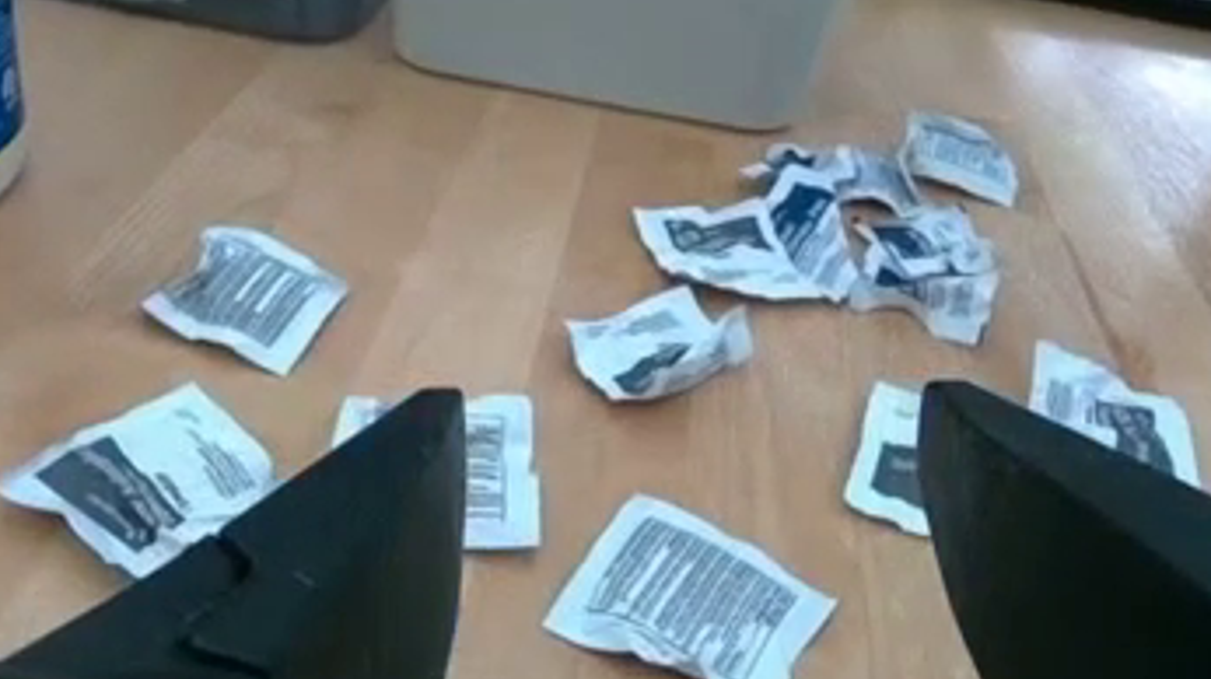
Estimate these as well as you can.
(1) Find the true width of the packets near x=673, y=341. Tell me briefly.
Solution: 0.052 m or so.
(2) How far is the packets near x=673, y=341 from me, looking through this camera? Tell me briefly.
Solution: Maybe 0.342 m.
